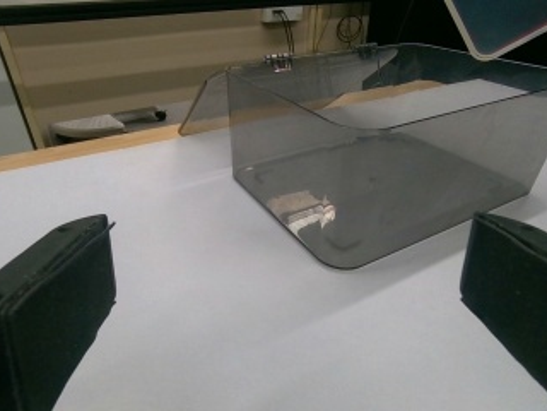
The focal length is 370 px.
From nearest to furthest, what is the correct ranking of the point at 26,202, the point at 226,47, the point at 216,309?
the point at 216,309, the point at 26,202, the point at 226,47

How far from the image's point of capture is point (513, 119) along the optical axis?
0.835 ft

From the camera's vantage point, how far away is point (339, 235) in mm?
231

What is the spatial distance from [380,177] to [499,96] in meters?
0.209

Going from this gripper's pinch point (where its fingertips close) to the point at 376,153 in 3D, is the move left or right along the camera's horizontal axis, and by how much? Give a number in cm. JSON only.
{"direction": "right", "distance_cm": 5.2}

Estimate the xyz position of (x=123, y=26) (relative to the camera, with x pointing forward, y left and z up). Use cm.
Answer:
(122.0, 50.8, 60.6)

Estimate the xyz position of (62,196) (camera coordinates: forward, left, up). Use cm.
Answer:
(31.3, 18.6, 0.8)

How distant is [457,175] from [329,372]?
6.08 inches

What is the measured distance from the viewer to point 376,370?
0.612 ft

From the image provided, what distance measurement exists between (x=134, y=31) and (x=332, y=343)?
1344mm

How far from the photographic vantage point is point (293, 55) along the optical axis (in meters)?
0.342

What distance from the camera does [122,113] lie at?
137.2 centimetres

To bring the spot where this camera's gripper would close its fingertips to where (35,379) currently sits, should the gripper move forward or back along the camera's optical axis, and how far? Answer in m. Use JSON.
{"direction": "back", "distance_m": 0.055}

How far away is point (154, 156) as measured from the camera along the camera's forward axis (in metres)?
0.382

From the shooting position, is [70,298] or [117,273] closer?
[70,298]

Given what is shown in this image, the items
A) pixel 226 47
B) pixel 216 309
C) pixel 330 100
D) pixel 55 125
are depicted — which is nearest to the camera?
pixel 216 309

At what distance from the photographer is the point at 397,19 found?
1391 mm

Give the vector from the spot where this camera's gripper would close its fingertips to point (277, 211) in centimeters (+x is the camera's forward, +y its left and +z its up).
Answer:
(17.1, -0.1, 0.3)

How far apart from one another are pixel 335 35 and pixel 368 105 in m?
1.363

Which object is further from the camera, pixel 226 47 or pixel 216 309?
pixel 226 47

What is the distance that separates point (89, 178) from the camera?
339 mm

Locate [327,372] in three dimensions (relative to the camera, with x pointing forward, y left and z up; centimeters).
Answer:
(18.5, -2.6, -8.2)

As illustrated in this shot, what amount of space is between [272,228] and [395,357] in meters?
0.125

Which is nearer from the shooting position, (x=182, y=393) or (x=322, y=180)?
(x=182, y=393)

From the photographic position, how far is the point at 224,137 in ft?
1.392

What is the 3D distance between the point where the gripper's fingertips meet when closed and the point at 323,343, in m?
0.110

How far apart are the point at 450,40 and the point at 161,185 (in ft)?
3.988
